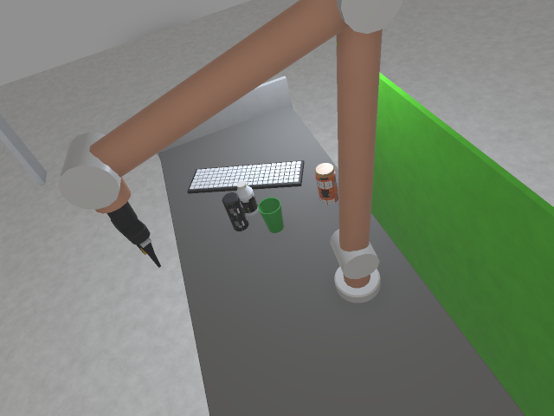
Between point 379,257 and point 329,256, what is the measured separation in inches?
5.60

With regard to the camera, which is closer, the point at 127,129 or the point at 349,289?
the point at 127,129

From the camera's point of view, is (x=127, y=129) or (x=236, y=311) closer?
(x=127, y=129)

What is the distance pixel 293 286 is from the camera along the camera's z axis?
113.0 cm

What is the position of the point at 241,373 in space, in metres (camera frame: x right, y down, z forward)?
(-0.088, 0.406, 0.984)

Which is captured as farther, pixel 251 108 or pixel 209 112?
pixel 251 108

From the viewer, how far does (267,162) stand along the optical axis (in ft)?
5.085

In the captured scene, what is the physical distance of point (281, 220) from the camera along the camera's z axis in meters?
1.262

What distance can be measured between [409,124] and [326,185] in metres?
0.373

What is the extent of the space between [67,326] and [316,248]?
1631mm

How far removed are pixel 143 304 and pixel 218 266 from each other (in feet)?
3.597

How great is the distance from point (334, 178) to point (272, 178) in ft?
0.922

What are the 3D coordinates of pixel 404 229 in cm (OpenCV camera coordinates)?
(55.6, 9.2, 175.0)

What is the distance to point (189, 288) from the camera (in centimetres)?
120.3

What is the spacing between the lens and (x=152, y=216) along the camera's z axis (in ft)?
8.618

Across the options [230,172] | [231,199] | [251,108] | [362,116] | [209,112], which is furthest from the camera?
[251,108]

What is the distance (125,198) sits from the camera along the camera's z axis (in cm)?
72.1

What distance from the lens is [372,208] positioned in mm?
2065

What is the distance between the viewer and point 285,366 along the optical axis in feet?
3.198

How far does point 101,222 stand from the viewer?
2.693 meters

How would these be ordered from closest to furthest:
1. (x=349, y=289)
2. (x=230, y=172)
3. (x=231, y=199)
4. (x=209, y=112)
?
(x=209, y=112)
(x=349, y=289)
(x=231, y=199)
(x=230, y=172)

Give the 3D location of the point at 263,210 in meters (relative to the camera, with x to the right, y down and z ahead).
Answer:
(-0.042, 0.007, 1.269)

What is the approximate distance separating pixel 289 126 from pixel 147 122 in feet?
3.648
